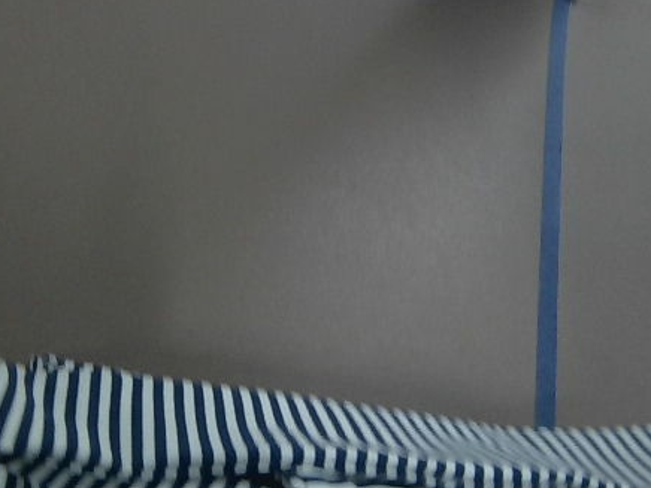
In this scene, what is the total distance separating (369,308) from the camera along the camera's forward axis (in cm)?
25.8

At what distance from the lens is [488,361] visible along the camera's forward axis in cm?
27.1

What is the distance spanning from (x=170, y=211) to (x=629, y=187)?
20.6 centimetres

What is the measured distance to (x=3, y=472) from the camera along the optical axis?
0.200 metres

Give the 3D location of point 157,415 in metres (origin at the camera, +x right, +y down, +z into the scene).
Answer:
(-0.051, 0.052, 0.211)

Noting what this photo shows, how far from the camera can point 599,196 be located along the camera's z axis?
0.310 meters

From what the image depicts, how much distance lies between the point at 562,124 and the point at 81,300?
0.717 feet

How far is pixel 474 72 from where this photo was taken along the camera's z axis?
0.307 meters

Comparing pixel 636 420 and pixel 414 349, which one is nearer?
pixel 414 349

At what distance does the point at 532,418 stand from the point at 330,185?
0.384 feet

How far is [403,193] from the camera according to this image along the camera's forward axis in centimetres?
27.7

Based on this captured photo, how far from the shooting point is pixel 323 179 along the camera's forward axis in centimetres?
26.5

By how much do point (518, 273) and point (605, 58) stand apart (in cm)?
12.6

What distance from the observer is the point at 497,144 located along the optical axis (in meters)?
0.300

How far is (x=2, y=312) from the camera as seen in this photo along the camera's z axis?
0.216 meters

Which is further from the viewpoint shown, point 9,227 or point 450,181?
point 450,181

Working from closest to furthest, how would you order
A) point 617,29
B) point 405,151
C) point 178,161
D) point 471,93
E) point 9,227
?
point 9,227, point 178,161, point 405,151, point 471,93, point 617,29

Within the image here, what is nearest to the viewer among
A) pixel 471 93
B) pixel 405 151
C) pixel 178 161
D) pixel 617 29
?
pixel 178 161

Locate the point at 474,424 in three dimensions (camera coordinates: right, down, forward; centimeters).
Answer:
(5.4, 6.6, 25.9)

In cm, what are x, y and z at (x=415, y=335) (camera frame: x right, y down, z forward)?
(3.4, 3.4, 26.2)

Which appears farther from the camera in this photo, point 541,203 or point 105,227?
point 541,203

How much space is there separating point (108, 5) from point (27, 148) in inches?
2.60

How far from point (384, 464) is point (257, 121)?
131 millimetres
